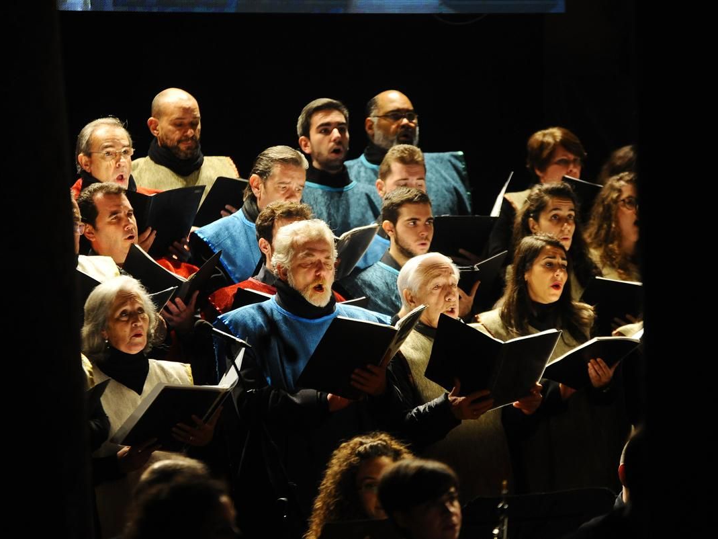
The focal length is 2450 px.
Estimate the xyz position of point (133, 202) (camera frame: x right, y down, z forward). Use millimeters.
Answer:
(-1010, -299, 10973)

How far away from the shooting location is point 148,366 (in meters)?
9.32

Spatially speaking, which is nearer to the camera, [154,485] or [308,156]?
[154,485]

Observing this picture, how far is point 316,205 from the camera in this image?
1321 centimetres

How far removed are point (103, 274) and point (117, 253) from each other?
61 centimetres

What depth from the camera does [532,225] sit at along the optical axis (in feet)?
40.4

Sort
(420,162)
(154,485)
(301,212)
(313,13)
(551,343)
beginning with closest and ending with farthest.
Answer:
1. (154,485)
2. (551,343)
3. (301,212)
4. (420,162)
5. (313,13)

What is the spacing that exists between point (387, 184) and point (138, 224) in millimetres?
2166

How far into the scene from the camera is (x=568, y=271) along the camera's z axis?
37.5 ft

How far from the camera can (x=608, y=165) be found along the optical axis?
1392 cm

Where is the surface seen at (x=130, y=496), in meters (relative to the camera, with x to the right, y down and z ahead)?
(-0.80, 0.79, 8.54)

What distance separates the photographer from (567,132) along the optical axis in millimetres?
14066

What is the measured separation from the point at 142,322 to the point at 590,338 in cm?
264

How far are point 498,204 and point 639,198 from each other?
790 cm

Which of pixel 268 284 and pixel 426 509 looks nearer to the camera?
pixel 426 509

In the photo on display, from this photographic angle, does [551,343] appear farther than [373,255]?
No

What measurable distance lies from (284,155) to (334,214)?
142 centimetres

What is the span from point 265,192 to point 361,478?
404cm

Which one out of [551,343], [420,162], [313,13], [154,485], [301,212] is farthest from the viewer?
[313,13]

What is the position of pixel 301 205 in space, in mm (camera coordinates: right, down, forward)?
(-255, -283, 10939)

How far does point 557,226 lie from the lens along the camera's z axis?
12.1 meters

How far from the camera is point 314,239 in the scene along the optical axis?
987cm

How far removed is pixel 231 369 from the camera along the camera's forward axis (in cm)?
917
